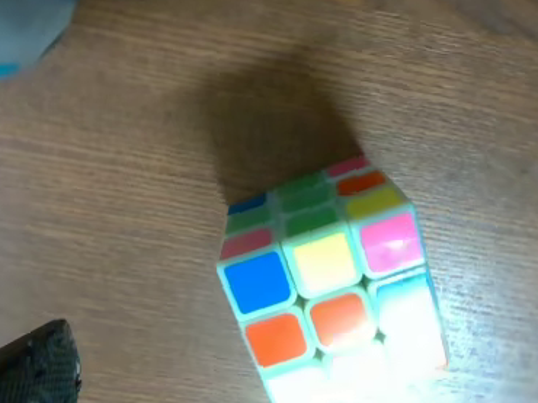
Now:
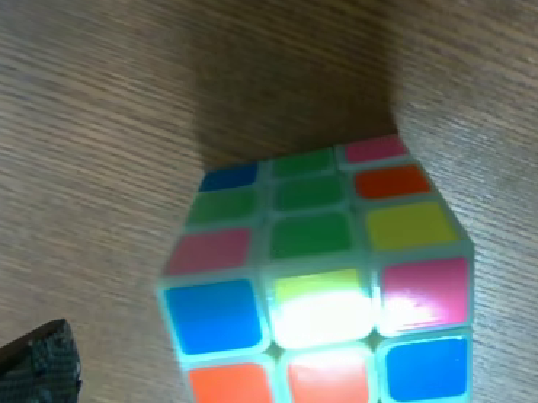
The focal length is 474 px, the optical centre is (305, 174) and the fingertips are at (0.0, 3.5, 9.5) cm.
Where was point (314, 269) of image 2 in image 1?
[317, 237]
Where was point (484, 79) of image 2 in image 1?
[416, 105]
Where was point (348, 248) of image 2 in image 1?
[335, 221]
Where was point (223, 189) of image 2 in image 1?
[245, 210]
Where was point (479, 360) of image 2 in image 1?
[465, 324]
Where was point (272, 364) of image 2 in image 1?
[300, 312]
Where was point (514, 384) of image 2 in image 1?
[497, 340]
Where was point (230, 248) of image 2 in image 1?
[260, 238]
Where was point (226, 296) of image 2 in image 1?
[263, 266]
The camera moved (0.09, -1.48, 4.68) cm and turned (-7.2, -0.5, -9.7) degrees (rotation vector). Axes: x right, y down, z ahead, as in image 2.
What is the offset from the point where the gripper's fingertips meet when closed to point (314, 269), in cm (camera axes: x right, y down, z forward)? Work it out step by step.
In image 1: (317, 237)
Lens distortion: small
Without the rotation = (317, 237) rotated by (7.2, 0.5, 9.7) degrees = (315, 179)
Disparity in y = 179 - 269 = -90 px
Pixels from centre = 179 - 174 = 5 px
Depth = (focal length · move down - pixels from centre · move ahead) / disparity = (474 · (-1.48) - 5 · 4.68) / (-90) = (-701.52 - 23.4) / (-90) = -724.92 / (-90) = 8.1 cm
Right of the camera = (x - centre x) · depth / focal length = (314 - 305) · 8.1 / 474 = 0.2 cm
Down from the camera = (y - centre y) · depth / focal length = (269 - 174) · 8.1 / 474 = 1.6 cm
Offset = (right, down, depth) - fingertips = (0.2, 1.6, 8.1) - (0.0, 3.5, 9.5) = (0.2, -1.9, -1.4) cm
Would the fingertips close on that exact spot? no
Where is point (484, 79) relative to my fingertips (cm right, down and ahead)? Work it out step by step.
In image 1: (416, 105)
Lens distortion: small
Without the rotation = (416, 105) rotated by (7.2, 0.5, 9.7) degrees = (439, 64)
Disparity in x = 439 - 484 = -45 px
Pixels from centre = 439 - 305 = 134 px
Depth = (focal length · move right - pixels from centre · move ahead) / disparity = (474 · 0.09 - 134 · 4.68) / (-45) = (42.66 - 627.12) / (-45) = -584.46 / (-45) = 13.0 cm
Right of the camera = (x - centre x) · depth / focal length = (484 - 305) · 13.0 / 474 = 4.9 cm
Down from the camera = (y - centre y) · depth / focal length = (79 - 174) · 13.0 / 474 = -2.6 cm
Offset = (right, down, depth) - fingertips = (4.9, -2.6, 13.0) - (0.0, 3.5, 9.5) = (4.9, -6.1, 3.5) cm
Would the fingertips close on that exact spot? no
